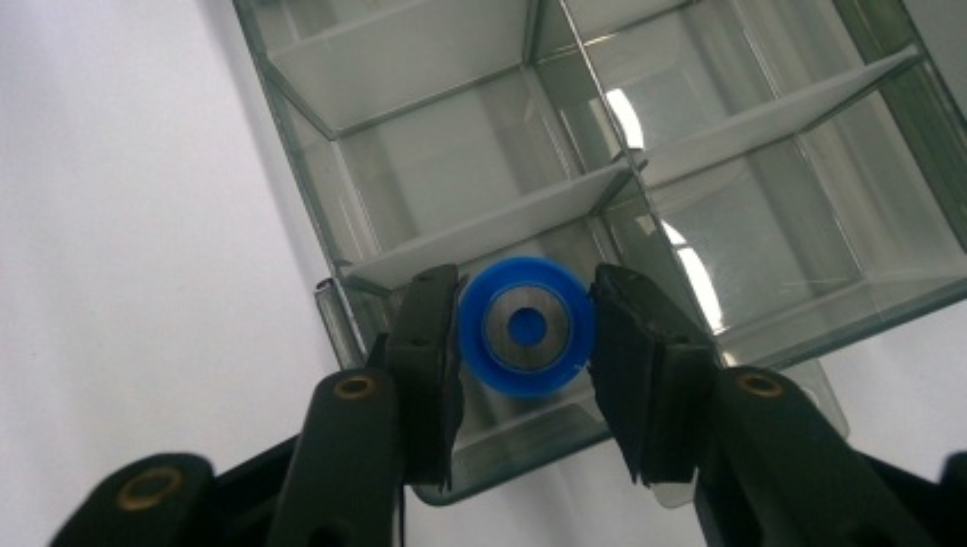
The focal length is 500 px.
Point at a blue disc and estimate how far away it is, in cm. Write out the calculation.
Location: (518, 272)
Edge pixels: (526, 258), (526, 395)
Size in pixels = 395 - 258 = 137 px
Real size: about 2.6 cm
Depth = focal length * real size / size in pixels = 500 * 2.6 / 137 = 9.5 cm
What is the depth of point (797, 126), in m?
0.13
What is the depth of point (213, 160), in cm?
14.7
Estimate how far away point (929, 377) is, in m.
0.14
